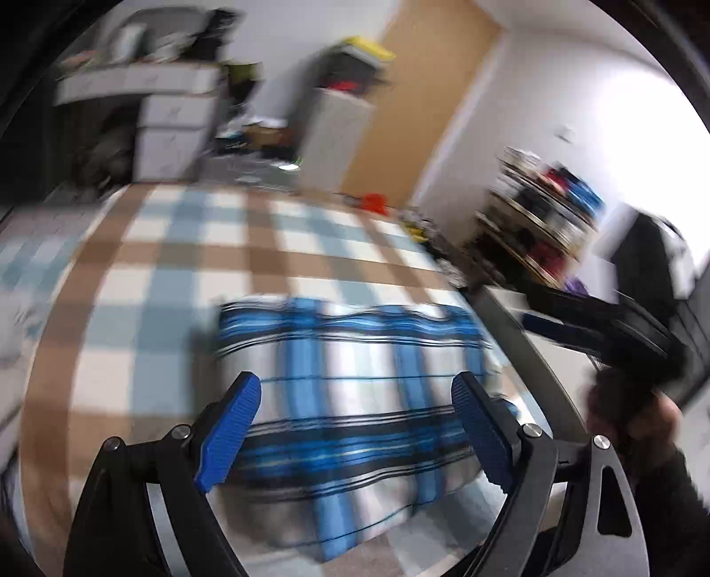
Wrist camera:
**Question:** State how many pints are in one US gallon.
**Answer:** There are eight pints in one US gallon.

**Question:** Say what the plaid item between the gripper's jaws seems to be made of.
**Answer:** Woven fabric

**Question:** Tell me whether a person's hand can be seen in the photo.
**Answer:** Yes, part of a hand is visible near the right edge.

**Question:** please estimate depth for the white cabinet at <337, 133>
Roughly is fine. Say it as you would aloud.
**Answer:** One hundred eighteen centimetres.

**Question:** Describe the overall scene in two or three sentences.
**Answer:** A gripper with two blue-padded jaws is positioned over a blue, white and black plaid cloth item lying on a larger checked sheet. Behind it is a cluttered room with a white desk with drawers, a tan door and a shelf rack full of items. At the right, a hand is holding a dark device.

